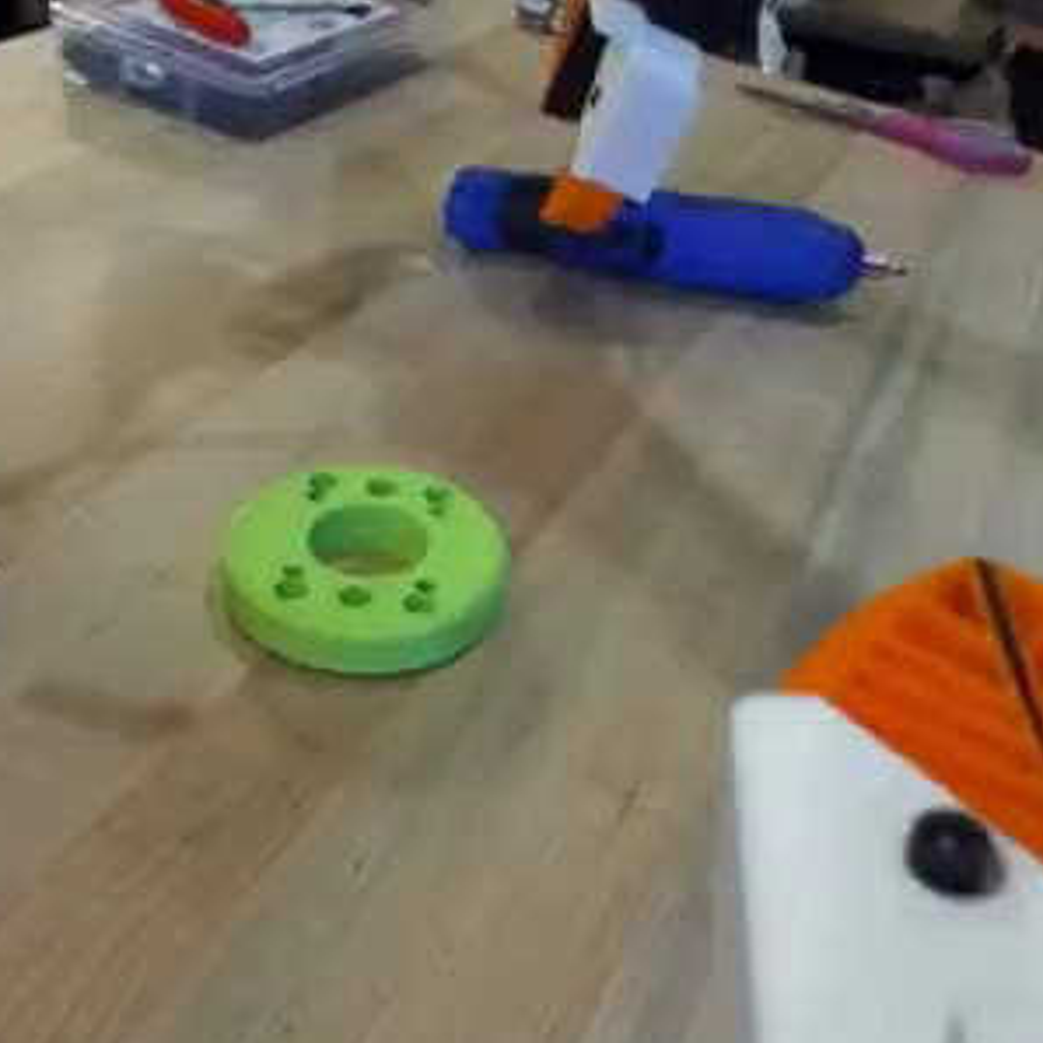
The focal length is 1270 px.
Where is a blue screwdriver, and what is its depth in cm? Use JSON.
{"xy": [761, 250], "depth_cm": 61.4}
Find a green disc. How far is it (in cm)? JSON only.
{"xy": [365, 558], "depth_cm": 42.5}
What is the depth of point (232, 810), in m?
0.34
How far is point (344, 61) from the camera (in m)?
0.73
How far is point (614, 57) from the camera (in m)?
0.52
